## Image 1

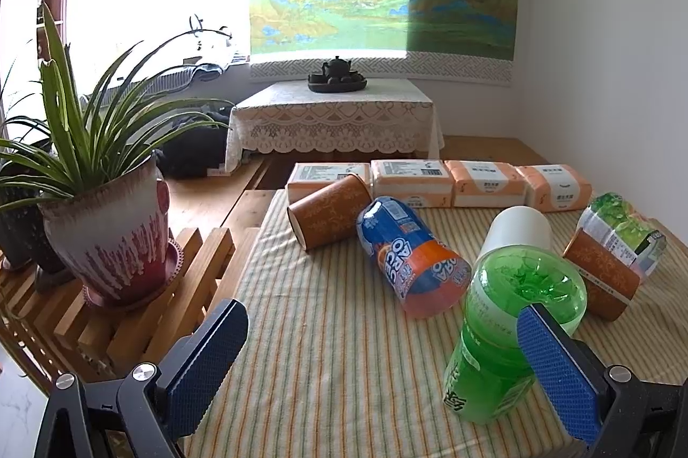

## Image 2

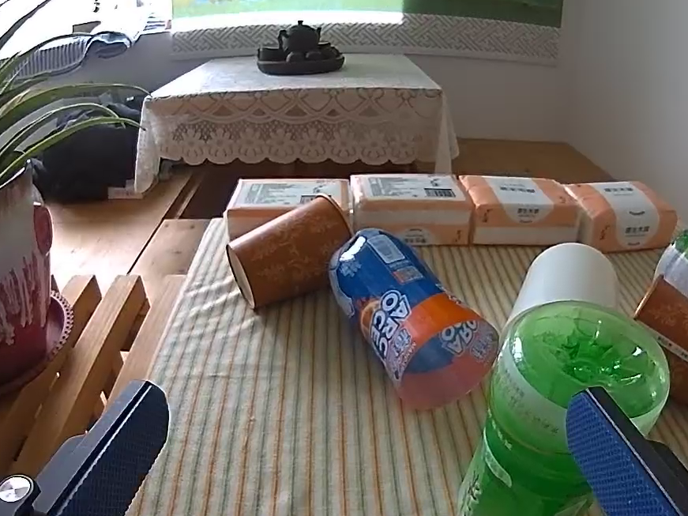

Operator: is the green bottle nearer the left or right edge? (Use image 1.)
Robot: Right.
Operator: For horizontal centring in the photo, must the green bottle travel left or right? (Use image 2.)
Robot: Left.
